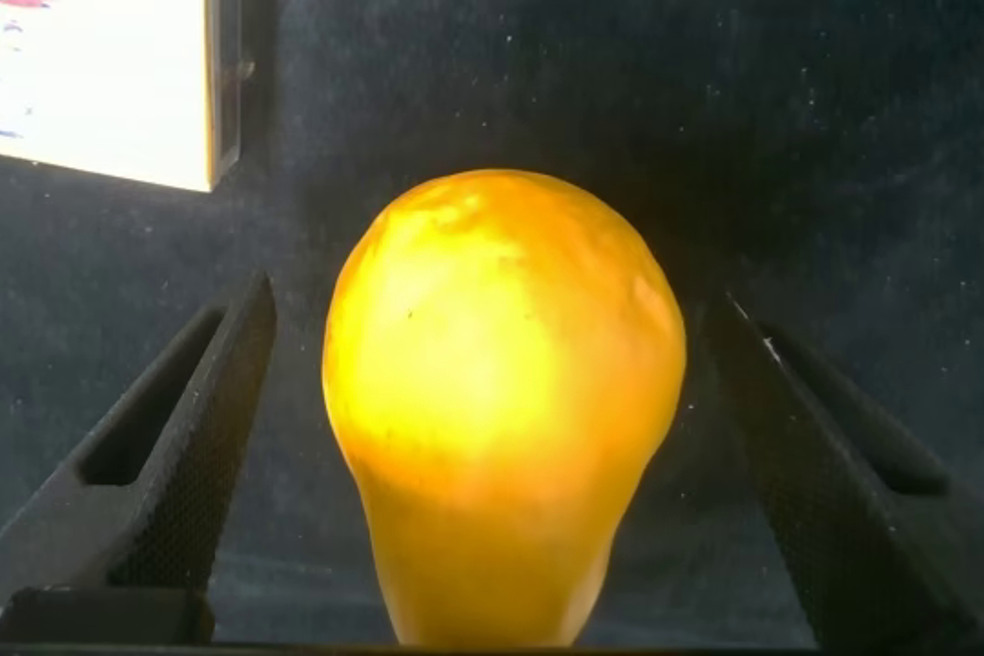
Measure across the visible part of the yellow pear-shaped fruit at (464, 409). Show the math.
True size ≈ 5.8 cm
Endpoints: (327, 409), (675, 409)
Size in pixels = 675 - 327 = 348 px
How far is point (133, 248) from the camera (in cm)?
13.3
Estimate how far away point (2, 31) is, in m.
0.091
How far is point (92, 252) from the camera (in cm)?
13.4
